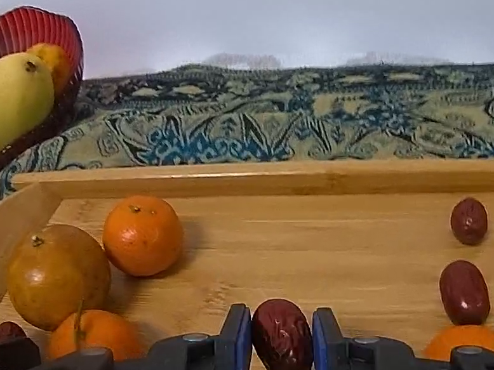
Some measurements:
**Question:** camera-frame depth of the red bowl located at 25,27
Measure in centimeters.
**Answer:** 44.9 centimeters.

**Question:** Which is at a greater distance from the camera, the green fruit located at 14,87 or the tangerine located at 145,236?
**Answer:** The green fruit.

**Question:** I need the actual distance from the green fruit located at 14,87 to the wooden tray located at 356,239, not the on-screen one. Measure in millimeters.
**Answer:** 306 millimeters.

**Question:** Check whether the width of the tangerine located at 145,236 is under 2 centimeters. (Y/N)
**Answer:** N.

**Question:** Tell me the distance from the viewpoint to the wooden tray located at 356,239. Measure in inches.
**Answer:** 9.6 inches.

